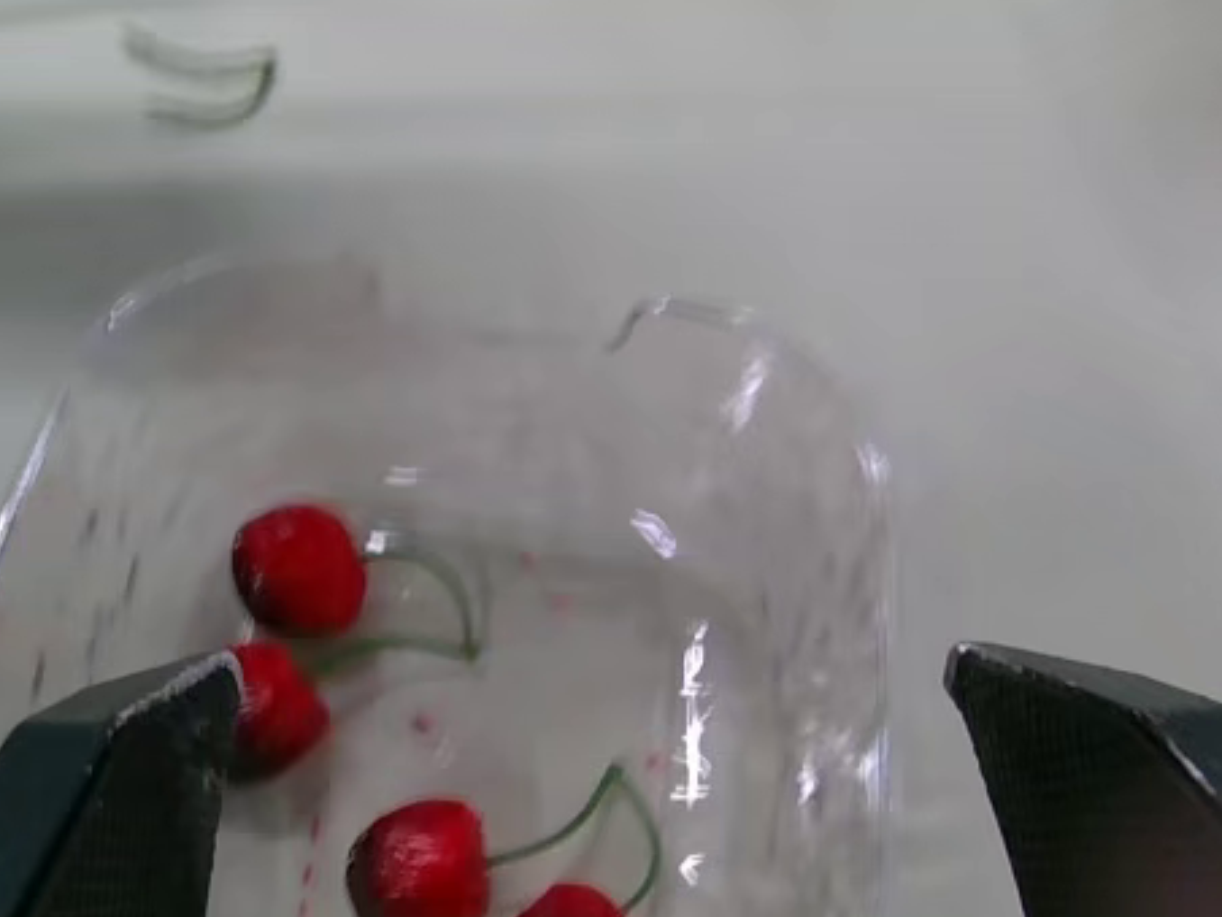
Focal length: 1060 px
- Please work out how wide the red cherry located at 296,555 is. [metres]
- ~0.029m.
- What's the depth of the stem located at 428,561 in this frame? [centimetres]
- ~26.3cm.
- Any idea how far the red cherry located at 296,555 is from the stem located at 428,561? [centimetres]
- ~3.8cm.
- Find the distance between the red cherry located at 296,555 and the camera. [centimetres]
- ~23.9cm.
